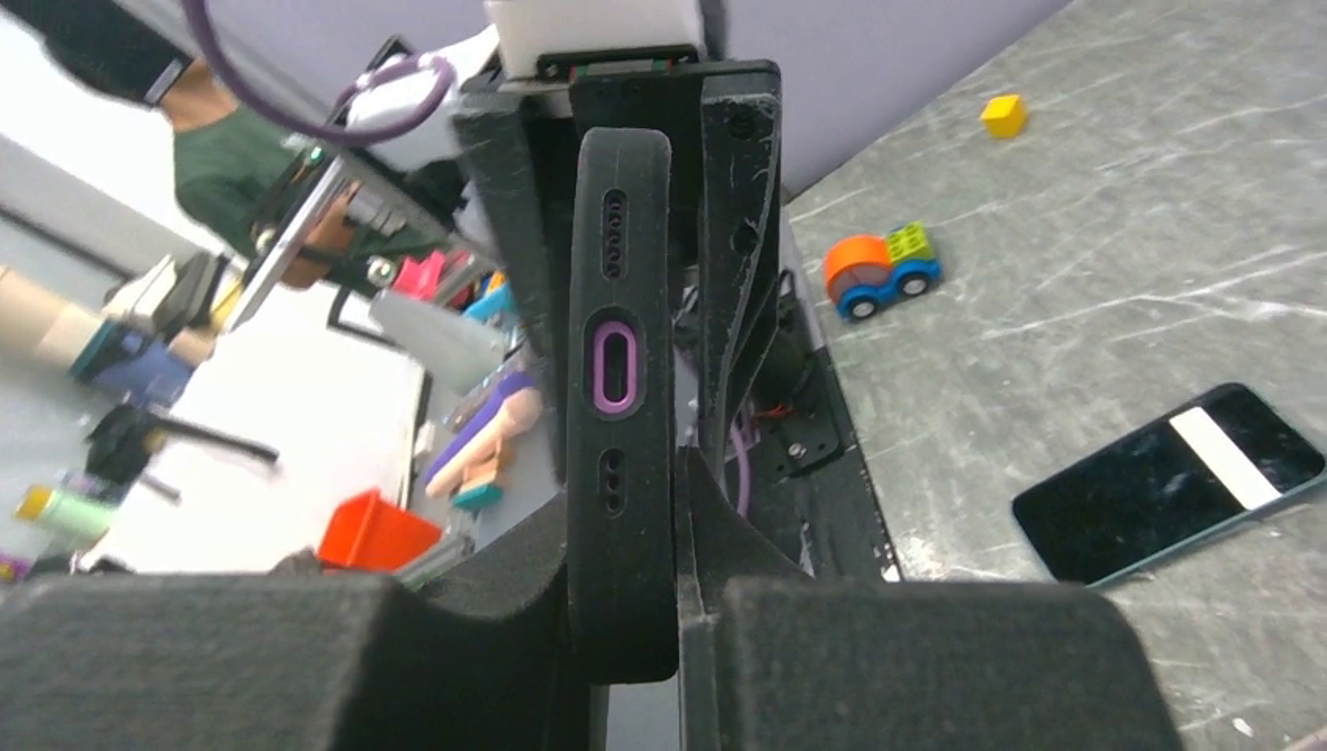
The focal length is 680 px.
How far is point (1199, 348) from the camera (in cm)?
41.2
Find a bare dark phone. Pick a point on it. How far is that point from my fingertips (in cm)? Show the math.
Where the fingertips would meet: pixel (649, 457), depth: about 14.9 cm
Bare dark phone: pixel (1208, 468), depth: about 37.0 cm
Forward = object depth - fingertip depth = 37.0 - 14.9 = 22.1 cm
Right of the fingertips: about 30.0 cm
Down from the fingertips: about 3.4 cm
Straight-line distance = sqrt(forward^2 + right^2 + down^2) = sqrt(22.1^2 + 30.0^2 + 3.4^2) = 37.4 cm
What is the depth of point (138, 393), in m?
2.424
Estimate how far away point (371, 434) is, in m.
2.860
